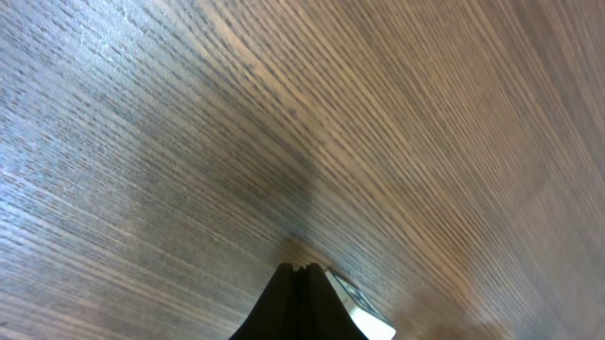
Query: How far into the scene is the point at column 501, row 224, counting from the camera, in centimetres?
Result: ~19.0 cm.
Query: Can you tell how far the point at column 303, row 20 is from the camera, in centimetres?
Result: ~11.7 cm.
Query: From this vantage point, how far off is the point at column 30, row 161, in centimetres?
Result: ~9.8 cm.
